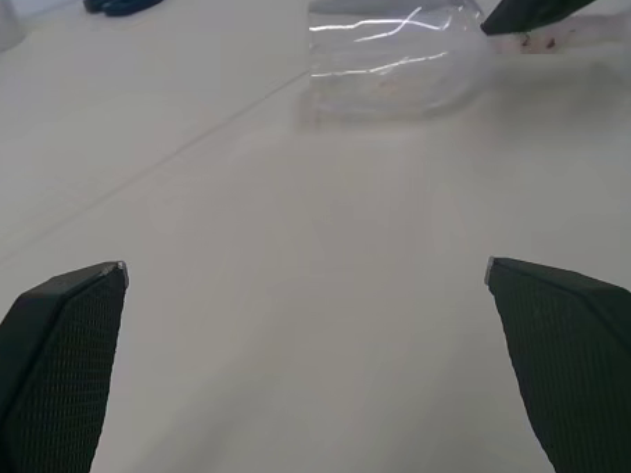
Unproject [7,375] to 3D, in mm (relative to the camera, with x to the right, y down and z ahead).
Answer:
(-35, 16, 59)

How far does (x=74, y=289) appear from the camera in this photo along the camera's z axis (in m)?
0.076

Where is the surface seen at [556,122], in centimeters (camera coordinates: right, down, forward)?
(12.2, -5.8, 28.8)

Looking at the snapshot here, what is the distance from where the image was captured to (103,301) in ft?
0.282

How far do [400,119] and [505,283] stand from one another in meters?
0.217

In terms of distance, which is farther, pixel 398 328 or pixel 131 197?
pixel 131 197

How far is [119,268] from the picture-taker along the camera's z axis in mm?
96

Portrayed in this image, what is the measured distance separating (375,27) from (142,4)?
369mm

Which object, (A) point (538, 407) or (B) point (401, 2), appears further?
(B) point (401, 2)

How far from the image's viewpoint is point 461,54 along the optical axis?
26.7 cm

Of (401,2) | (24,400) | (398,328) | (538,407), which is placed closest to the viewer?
(24,400)

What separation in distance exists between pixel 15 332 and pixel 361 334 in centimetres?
13.4

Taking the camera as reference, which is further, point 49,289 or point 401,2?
point 401,2

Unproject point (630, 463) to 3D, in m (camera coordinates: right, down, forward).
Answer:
(0.037, 0.027, 0.068)

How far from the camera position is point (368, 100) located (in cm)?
28.4

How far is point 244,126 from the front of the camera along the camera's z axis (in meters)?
0.317

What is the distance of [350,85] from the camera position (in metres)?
0.280

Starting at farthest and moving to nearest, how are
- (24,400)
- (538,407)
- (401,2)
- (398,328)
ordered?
(401,2), (398,328), (538,407), (24,400)

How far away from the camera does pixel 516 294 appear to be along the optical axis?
0.097 m

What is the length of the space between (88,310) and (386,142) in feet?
0.757

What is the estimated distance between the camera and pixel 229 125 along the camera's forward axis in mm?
319

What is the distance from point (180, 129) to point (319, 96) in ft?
0.290

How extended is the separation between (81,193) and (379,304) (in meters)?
0.170
